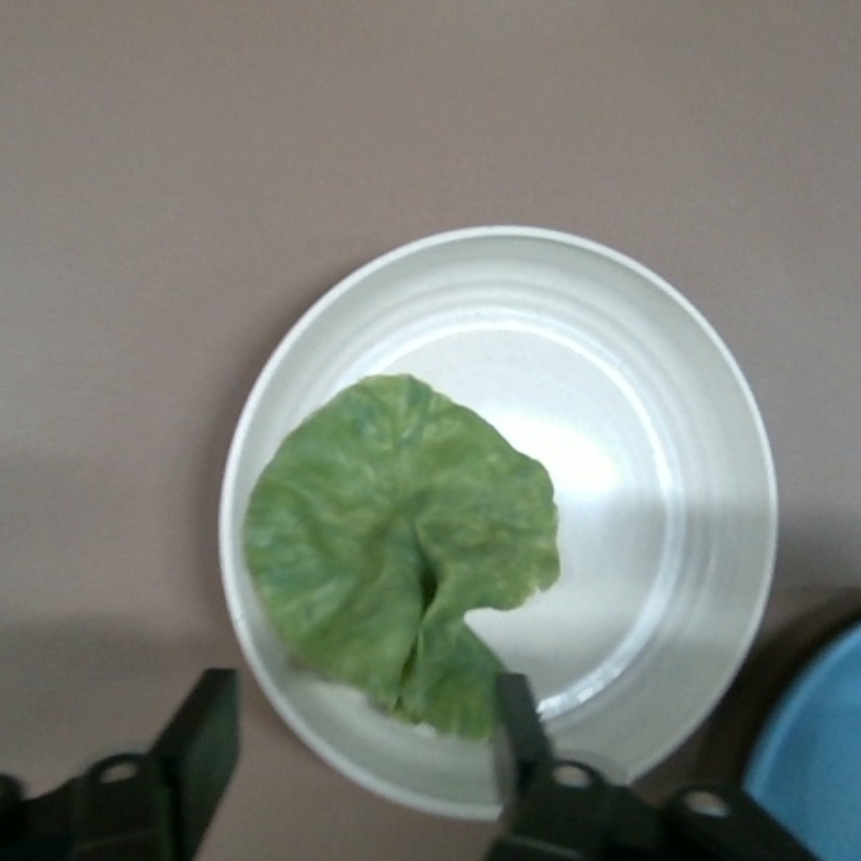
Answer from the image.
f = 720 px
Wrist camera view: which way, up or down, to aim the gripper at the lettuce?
Up.
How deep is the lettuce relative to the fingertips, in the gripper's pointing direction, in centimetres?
7.8 centimeters.
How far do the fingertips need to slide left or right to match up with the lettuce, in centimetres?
Right: 0.5 centimeters.
